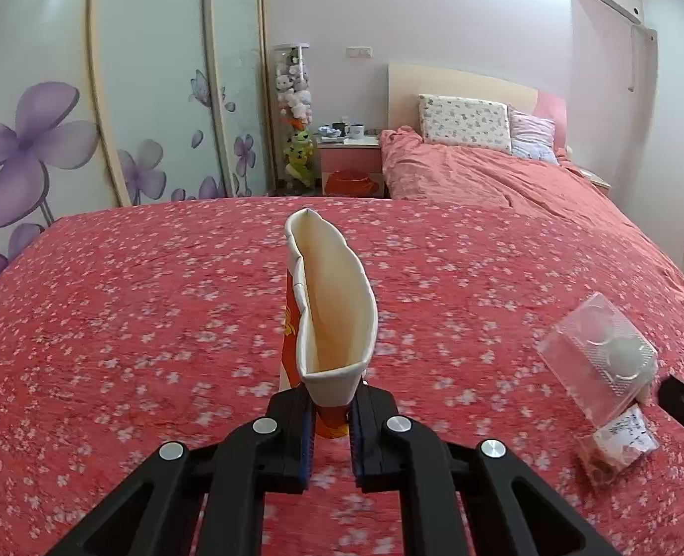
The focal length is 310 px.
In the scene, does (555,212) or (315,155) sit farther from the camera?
(315,155)

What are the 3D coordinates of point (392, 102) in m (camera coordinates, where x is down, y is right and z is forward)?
(-1.235, 0.362, 1.882)

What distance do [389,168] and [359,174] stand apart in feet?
1.448

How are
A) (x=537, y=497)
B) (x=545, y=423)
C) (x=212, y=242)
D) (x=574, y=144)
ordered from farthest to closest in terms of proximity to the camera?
(x=574, y=144) → (x=212, y=242) → (x=545, y=423) → (x=537, y=497)

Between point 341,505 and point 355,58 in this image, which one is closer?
point 341,505

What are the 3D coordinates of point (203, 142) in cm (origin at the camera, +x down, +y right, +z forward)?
(-65.6, -65.9, 126.4)

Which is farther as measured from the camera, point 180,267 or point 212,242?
point 212,242

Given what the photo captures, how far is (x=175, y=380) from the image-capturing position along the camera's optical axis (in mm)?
185

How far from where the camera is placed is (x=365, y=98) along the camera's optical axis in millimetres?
1968

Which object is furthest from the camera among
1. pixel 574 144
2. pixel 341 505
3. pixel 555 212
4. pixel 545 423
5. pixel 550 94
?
pixel 574 144

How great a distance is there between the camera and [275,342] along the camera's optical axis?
216mm

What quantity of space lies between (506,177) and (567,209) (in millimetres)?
379

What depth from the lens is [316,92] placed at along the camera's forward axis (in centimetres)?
195.8

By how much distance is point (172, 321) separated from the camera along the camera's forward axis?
9.04 inches

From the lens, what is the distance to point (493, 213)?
404 millimetres

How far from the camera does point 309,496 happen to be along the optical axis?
0.425 feet

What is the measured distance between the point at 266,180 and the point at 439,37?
170.5 cm

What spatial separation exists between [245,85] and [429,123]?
120.1 centimetres

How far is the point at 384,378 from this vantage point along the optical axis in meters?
0.192

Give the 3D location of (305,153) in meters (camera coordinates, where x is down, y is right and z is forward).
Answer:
(-0.885, -0.257, 2.041)

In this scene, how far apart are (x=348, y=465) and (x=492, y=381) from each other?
113 millimetres

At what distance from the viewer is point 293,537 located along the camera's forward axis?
0.360ft

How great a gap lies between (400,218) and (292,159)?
1952mm
